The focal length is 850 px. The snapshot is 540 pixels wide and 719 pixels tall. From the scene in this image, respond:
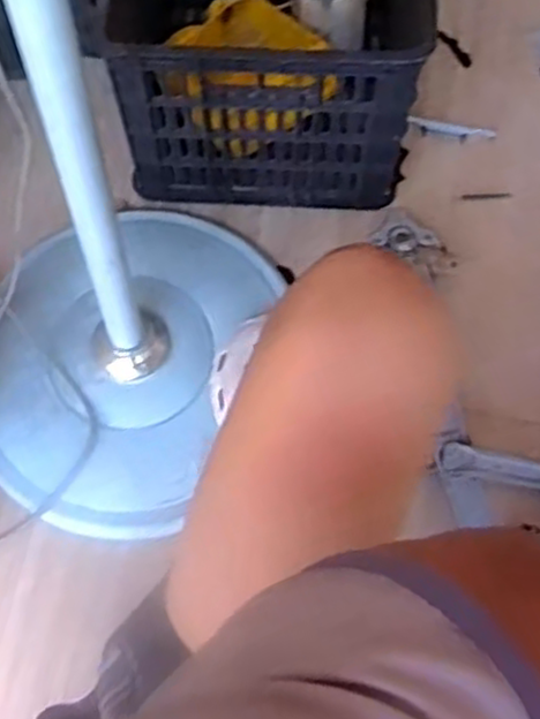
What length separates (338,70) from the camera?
817 mm

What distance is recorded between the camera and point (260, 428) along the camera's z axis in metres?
0.418

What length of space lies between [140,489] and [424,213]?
1.535 ft

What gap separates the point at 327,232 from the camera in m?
1.002

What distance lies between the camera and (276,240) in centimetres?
101.8

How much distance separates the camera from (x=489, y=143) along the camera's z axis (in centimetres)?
105.3

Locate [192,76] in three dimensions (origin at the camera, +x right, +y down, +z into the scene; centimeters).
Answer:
(-8.0, -29.1, 85.4)

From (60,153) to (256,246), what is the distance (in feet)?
1.379

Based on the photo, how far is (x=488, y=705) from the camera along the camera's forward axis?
0.235 meters

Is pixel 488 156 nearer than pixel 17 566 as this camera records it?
No

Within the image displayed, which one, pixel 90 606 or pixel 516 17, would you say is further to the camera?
pixel 516 17

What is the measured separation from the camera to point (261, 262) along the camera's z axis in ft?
3.225

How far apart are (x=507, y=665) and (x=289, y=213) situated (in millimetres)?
803

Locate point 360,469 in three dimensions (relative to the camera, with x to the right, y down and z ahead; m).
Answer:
(0.043, 0.053, 0.419)

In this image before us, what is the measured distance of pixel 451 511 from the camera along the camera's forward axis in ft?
2.897

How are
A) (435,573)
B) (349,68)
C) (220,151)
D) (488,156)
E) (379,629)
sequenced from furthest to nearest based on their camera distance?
(488,156)
(220,151)
(349,68)
(435,573)
(379,629)

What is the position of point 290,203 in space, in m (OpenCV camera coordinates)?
(0.024, -0.191, 1.027)

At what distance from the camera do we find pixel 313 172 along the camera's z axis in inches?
38.73

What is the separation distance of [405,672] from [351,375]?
0.196 m

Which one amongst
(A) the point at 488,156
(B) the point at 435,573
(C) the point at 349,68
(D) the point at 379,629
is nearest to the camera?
(D) the point at 379,629

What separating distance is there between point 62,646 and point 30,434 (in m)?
0.215

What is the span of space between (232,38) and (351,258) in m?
0.725

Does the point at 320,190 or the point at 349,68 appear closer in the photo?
the point at 349,68
